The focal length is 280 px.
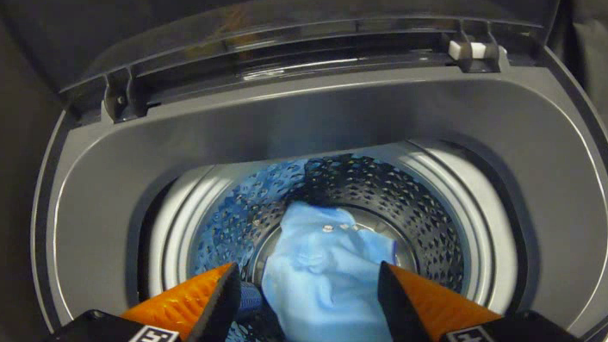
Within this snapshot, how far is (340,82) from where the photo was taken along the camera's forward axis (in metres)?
0.122

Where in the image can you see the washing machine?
(317, 123)

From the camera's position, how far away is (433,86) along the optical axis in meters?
0.120

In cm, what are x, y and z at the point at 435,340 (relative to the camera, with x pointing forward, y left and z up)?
(6.9, -4.2, -6.5)

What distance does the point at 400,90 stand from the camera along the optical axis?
122 mm

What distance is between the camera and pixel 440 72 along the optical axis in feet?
0.387

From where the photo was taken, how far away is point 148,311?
0.089 m

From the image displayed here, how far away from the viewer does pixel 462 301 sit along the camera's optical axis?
0.093 m

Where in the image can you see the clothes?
(325, 287)

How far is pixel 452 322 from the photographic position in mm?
79

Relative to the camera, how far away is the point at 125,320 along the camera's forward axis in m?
0.070
